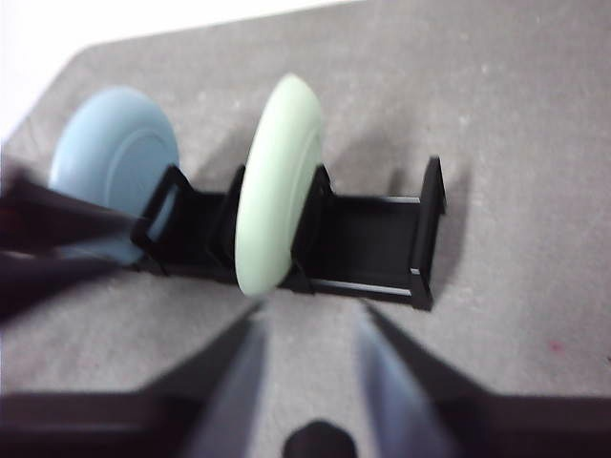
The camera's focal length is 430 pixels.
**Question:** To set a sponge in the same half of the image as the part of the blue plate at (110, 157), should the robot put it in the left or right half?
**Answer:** left

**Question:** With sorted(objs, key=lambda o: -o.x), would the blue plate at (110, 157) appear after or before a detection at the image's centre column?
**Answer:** after

